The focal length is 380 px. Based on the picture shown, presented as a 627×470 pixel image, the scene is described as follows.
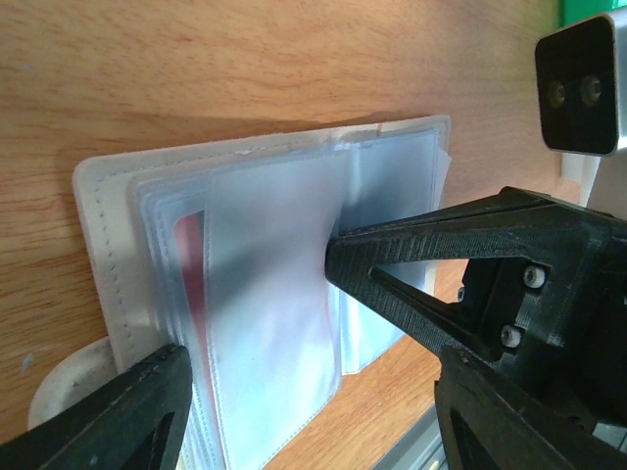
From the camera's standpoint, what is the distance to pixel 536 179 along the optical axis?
32.9cm

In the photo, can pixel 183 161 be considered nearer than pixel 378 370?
Yes

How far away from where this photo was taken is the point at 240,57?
0.098 meters

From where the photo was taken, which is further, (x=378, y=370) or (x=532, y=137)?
(x=532, y=137)

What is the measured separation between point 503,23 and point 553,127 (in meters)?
0.101

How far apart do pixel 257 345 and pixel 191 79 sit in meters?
0.077

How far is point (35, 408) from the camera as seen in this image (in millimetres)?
82

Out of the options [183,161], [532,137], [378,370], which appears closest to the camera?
[183,161]

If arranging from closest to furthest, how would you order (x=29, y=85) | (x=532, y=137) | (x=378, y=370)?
1. (x=29, y=85)
2. (x=378, y=370)
3. (x=532, y=137)

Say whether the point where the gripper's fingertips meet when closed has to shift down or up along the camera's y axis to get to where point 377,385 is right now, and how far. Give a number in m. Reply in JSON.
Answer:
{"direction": "down", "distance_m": 0.046}

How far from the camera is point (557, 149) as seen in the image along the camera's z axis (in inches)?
5.55

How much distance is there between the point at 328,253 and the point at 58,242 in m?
0.080

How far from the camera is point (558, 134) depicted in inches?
5.43

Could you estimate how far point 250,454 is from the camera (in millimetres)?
128

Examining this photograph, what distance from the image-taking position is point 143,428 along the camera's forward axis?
0.062 metres

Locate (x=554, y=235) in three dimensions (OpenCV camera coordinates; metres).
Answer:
(0.069, 0.001, 0.107)

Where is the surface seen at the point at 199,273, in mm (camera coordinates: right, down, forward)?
(-28, 11, 98)

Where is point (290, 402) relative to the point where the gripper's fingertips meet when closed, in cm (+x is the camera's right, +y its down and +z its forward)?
(-0.8, 2.8, 4.3)

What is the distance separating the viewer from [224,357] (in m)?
0.110

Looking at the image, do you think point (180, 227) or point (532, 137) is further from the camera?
point (532, 137)

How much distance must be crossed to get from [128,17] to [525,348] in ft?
0.446

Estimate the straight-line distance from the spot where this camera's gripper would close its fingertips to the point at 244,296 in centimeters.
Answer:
2.9

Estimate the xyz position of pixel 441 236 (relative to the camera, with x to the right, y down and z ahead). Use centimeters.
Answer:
(4.0, 0.1, 11.8)

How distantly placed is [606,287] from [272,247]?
0.096 m

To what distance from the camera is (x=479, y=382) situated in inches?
2.84

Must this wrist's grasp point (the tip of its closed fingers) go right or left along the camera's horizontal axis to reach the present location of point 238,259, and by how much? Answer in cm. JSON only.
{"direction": "left", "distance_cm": 2.0}

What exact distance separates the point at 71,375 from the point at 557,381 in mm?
132
